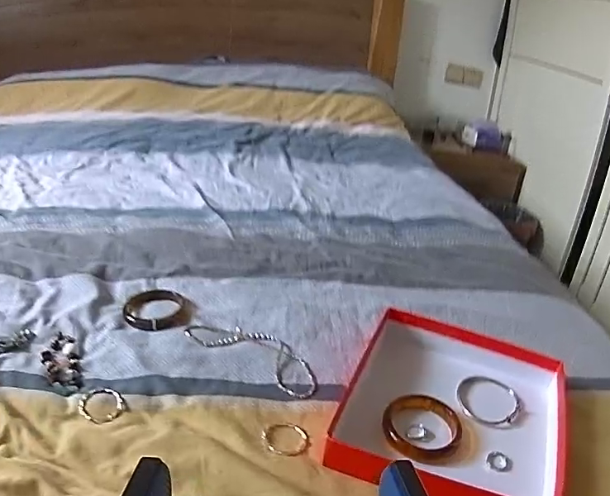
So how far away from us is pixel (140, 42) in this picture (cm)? Approximately 181.5 centimeters.
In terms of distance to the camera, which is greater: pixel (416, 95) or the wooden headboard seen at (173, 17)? Farther: pixel (416, 95)
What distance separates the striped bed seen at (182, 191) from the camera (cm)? Roughly 90.6 centimeters from the viewpoint.
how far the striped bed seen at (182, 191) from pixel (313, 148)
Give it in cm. Around 46.6 centimeters, point to point.
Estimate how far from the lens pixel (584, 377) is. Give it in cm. Approximately 52.6 centimeters.
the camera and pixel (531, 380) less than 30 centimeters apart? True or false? false
